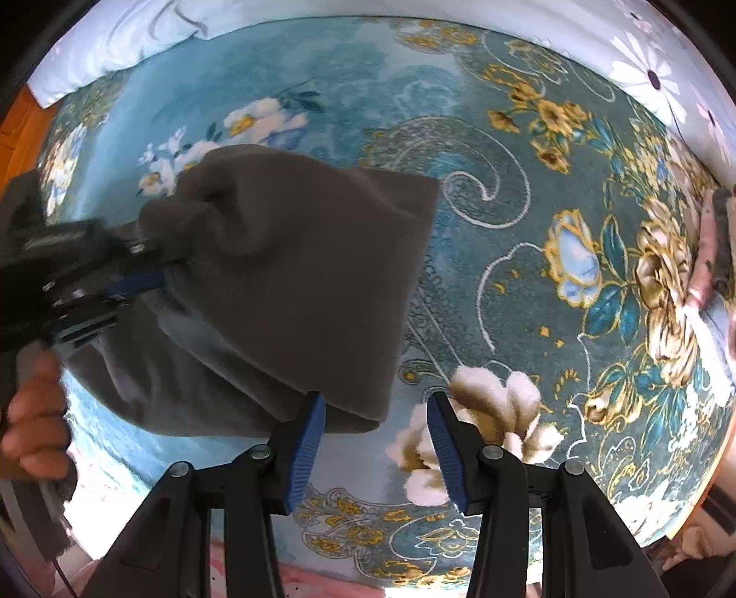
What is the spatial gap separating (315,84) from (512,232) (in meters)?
0.223

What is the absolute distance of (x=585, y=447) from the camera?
202 mm

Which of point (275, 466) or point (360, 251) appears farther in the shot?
point (360, 251)

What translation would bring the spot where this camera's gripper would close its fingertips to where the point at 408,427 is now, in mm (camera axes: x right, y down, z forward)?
(30, 52, 91)

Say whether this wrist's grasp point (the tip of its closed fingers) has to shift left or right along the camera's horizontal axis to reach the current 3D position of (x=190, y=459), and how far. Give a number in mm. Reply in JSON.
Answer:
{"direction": "left", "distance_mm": 215}

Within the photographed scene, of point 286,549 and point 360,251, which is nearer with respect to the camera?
point 360,251

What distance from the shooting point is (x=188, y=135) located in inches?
8.75

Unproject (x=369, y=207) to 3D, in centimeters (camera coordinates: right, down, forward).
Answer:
(-0.1, -7.3, 17.8)

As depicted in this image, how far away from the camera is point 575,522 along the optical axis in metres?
0.043

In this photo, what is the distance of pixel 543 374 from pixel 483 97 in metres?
0.246

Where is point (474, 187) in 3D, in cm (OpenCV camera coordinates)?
(8.1, -10.3, 19.6)

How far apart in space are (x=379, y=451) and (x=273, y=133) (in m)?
0.298

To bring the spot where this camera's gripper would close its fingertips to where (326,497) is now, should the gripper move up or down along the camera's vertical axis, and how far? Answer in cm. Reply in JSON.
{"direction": "down", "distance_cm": 13.9}

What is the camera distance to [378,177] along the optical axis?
0.195m

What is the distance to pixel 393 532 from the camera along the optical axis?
23.2 centimetres

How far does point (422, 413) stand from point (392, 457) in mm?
50

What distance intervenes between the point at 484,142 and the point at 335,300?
177 millimetres

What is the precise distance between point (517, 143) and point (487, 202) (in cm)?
6.8

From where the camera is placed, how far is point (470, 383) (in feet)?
0.684

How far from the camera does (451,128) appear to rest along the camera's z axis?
0.626 ft

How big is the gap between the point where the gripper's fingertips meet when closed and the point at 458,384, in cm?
10.6

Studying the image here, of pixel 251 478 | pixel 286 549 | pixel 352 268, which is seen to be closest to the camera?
pixel 251 478

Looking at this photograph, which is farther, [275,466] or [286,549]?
[286,549]

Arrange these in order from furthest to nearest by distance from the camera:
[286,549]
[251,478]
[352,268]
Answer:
[286,549], [352,268], [251,478]

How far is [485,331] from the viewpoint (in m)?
0.207

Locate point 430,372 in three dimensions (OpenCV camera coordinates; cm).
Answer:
(4.6, 4.1, 21.6)

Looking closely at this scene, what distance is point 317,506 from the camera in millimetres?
243
